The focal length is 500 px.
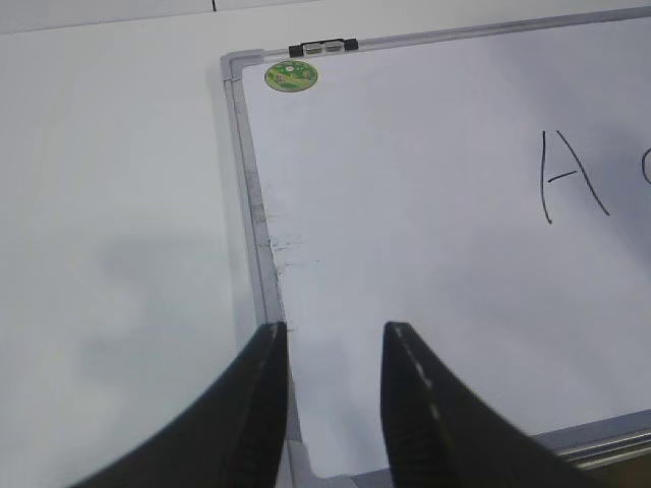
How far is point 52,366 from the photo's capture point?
334 mm

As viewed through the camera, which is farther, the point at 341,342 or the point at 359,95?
the point at 359,95

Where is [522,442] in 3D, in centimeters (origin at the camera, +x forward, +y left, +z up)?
(7.2, -2.8, -3.1)

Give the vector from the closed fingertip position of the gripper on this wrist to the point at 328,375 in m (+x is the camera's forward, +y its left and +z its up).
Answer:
(0.200, 0.001, -0.060)

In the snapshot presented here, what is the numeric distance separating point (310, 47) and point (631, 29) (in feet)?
1.20

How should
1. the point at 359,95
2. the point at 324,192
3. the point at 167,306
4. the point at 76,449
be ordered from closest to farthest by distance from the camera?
1. the point at 76,449
2. the point at 167,306
3. the point at 324,192
4. the point at 359,95

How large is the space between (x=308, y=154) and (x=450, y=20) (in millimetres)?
276

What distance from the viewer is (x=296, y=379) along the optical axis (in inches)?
12.55

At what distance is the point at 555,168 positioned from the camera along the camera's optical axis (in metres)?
0.44

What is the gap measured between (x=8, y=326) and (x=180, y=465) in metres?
0.35

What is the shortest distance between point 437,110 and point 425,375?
16.91 inches

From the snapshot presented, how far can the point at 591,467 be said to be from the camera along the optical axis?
0.943 ft

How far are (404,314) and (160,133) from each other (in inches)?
11.41

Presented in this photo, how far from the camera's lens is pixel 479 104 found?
49.2 cm

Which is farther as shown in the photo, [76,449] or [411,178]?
[411,178]

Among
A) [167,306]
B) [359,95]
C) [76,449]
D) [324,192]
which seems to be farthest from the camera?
[359,95]

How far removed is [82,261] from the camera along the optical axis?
15.20 inches

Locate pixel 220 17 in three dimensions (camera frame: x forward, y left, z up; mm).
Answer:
(604, 127, 251)

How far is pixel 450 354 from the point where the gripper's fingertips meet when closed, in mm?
228

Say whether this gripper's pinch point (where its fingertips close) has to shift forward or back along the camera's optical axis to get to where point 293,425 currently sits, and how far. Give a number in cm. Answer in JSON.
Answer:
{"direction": "forward", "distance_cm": 18.1}

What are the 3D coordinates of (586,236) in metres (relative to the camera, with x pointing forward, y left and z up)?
(0.389, -0.201, -0.007)

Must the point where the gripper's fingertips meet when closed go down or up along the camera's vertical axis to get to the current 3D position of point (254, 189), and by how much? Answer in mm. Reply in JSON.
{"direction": "up", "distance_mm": 67}

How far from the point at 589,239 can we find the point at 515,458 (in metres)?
0.37

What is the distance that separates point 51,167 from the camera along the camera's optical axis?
45.0 centimetres

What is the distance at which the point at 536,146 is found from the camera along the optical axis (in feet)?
1.49

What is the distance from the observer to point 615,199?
1.354ft

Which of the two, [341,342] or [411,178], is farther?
[411,178]
